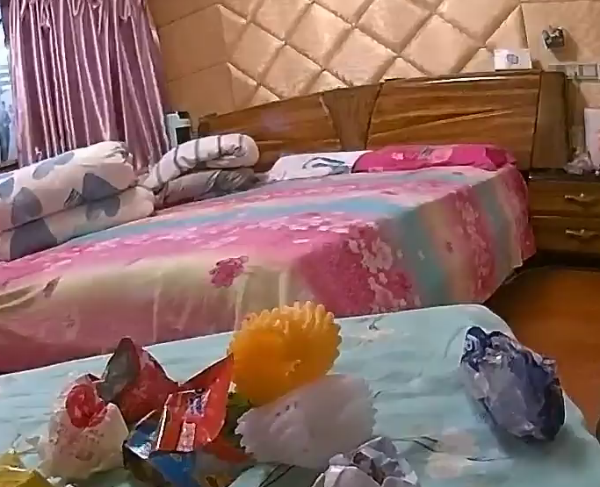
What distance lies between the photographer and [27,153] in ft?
8.50

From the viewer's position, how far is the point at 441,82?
2495 millimetres

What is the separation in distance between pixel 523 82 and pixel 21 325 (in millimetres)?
2184

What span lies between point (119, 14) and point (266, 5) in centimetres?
90.9

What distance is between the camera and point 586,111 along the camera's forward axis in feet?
7.17

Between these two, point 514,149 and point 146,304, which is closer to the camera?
point 146,304

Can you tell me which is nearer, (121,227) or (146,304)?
(146,304)

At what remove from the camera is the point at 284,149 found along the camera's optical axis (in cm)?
294.4

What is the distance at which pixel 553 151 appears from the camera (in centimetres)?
223.3

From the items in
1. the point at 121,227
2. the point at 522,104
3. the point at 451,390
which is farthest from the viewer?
the point at 522,104

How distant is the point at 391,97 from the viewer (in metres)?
2.64

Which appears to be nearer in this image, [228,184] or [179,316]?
[179,316]

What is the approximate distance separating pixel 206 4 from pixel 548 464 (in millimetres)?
3413

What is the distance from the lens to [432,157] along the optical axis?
2175 mm

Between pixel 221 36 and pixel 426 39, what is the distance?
48.88 inches

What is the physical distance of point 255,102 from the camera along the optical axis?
316.6 cm

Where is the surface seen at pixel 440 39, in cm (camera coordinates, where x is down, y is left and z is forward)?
(-105.4, -66.9, 255.5)

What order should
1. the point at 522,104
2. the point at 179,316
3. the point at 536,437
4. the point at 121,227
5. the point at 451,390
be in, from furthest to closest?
the point at 522,104 → the point at 121,227 → the point at 179,316 → the point at 451,390 → the point at 536,437

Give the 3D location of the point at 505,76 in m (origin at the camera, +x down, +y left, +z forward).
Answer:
(-0.815, -0.909, 2.325)

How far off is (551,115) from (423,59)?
0.71 m

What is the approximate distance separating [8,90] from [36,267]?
2.04m

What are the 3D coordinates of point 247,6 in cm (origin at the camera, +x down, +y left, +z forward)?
(-143.6, 30.7, 303.9)

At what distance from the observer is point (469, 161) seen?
2.10m
